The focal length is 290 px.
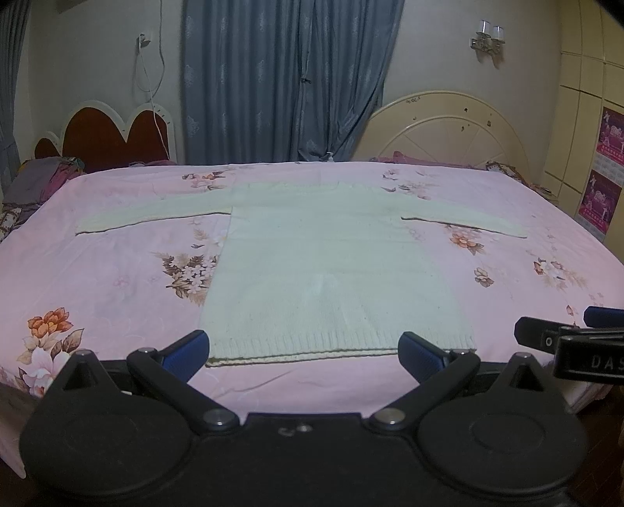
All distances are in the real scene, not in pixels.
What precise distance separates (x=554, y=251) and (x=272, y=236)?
670 millimetres

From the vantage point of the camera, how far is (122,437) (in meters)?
0.046

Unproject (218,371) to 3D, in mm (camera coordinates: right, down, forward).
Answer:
(-92, 114, 286)

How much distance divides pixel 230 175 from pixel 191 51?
1.332 meters

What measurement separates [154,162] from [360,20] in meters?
1.668

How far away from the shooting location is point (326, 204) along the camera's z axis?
639 millimetres

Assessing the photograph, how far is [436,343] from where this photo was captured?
0.325 m

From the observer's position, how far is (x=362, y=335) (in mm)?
332

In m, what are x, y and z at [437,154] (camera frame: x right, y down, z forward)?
(0.984, -0.823, 1.908)

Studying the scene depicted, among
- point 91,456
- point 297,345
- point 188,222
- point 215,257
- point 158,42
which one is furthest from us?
point 158,42

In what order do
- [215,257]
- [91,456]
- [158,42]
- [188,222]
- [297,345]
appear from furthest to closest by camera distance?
[158,42] > [188,222] > [215,257] > [297,345] > [91,456]

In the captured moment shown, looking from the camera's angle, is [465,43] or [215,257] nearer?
[215,257]

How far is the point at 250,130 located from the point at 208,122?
0.926 feet

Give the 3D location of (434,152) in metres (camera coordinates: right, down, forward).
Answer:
(0.959, -0.834, 1.902)

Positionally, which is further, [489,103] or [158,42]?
[489,103]

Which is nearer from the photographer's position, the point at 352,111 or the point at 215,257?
the point at 215,257

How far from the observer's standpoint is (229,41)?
1.347 meters

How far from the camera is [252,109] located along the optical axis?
1.639 metres

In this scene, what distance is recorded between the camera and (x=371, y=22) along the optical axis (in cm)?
135.2

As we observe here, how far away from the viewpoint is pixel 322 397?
27.1cm

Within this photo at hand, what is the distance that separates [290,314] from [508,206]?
0.772m

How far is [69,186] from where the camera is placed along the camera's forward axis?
656mm

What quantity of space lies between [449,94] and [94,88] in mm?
2562
